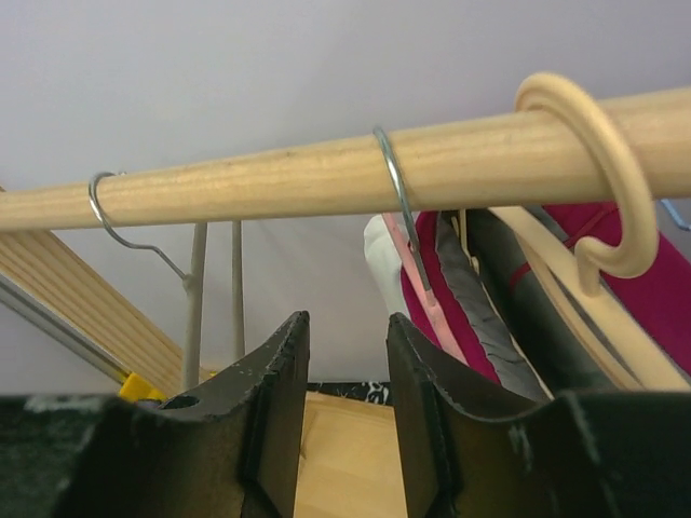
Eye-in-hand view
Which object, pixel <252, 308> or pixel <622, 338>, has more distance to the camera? Pixel <252, 308>.
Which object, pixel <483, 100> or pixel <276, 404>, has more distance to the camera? Pixel <483, 100>.
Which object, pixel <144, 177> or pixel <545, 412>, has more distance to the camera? Pixel <144, 177>.
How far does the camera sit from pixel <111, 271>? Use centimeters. 63.3 cm.
